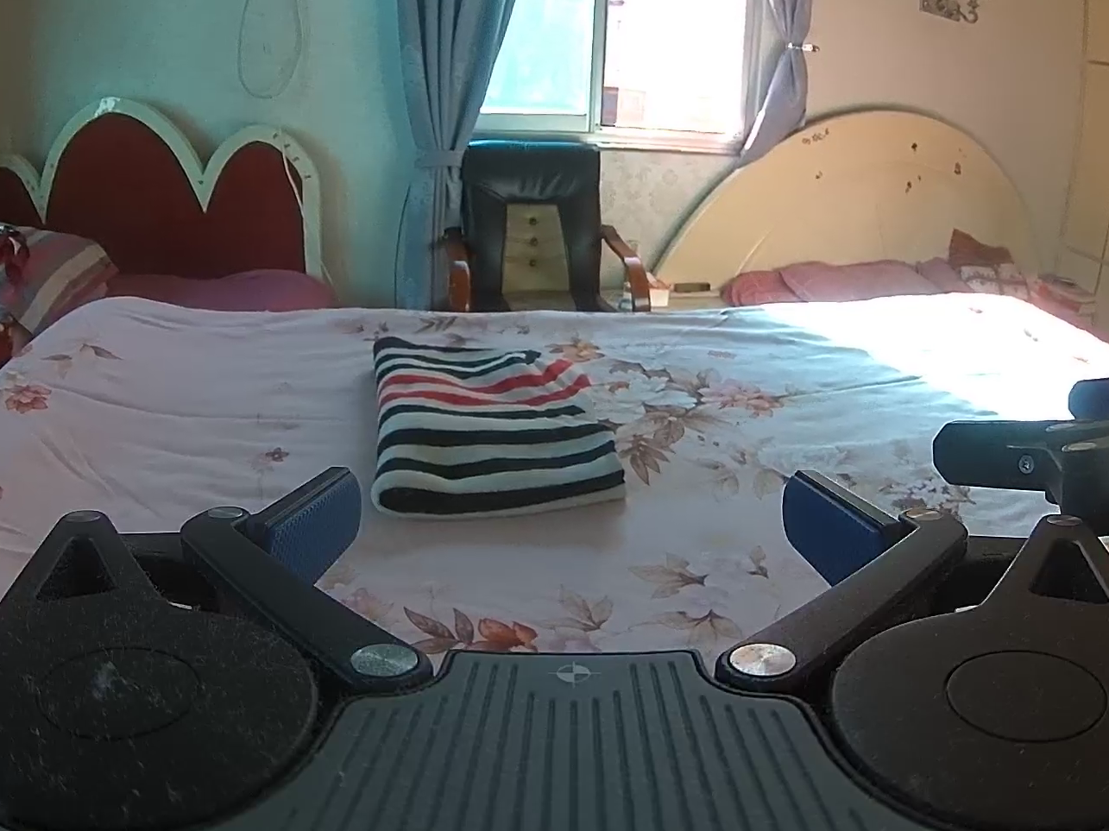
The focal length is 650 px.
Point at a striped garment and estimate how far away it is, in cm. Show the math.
Position in the image: (488, 431)
Edges: (376, 427), (610, 430)
Apparent size = √((610 − 376)² + (430 − 427)²) = 234 px
Physical size ≈ 21.7 cm
Distance from the camera = focal length × physical size / apparent size = 650 × 21.7 / 234 = 60.3 cm
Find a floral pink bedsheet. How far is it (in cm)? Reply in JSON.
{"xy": [143, 413], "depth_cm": 59.1}
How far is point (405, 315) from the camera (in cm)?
91.4
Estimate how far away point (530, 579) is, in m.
0.477
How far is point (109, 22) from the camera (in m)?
1.576
